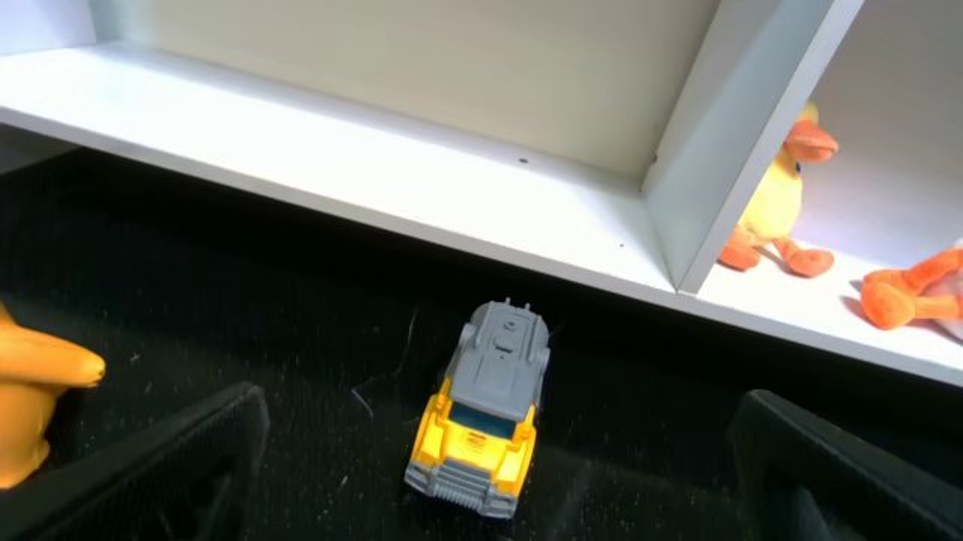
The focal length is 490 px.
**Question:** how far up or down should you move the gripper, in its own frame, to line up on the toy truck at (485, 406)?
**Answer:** 3.2 inches down

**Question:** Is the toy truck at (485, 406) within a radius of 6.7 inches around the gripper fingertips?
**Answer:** yes

